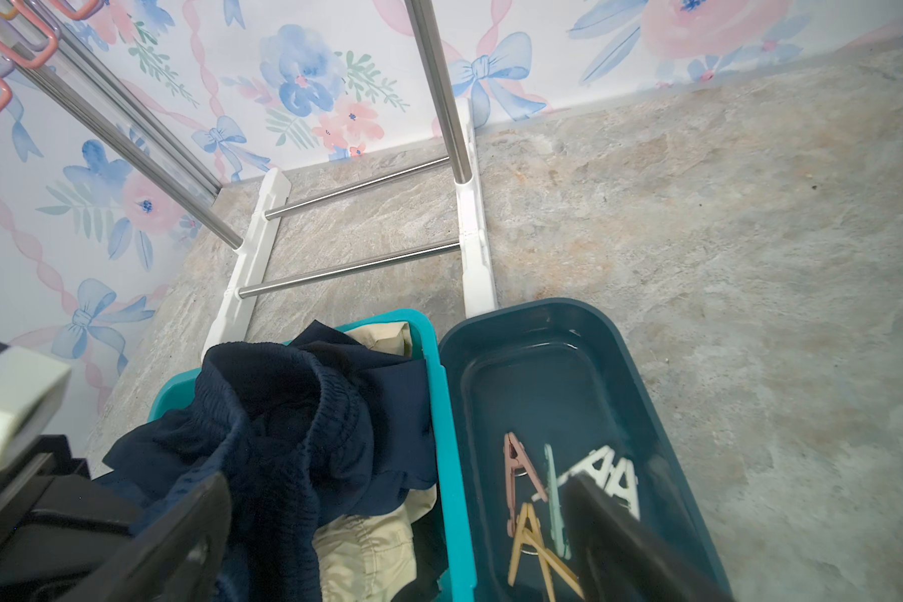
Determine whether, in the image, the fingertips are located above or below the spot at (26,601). above
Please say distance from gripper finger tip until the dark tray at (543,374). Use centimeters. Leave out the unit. 29.6
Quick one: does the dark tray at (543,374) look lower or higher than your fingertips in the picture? higher
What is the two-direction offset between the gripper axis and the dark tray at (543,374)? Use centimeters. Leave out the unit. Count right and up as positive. (14.3, -13.4)
